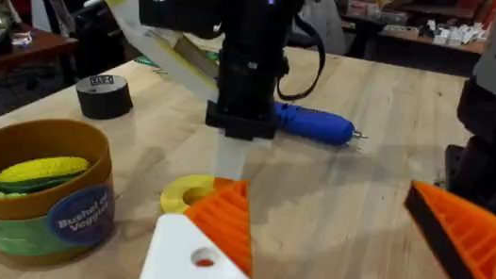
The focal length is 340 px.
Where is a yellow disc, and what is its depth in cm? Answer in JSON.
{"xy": [189, 188], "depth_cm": 42.5}
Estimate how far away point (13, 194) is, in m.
0.335
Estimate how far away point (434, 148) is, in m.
0.559
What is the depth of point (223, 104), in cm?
31.0
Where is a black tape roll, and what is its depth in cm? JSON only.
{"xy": [103, 90], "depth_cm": 58.3}
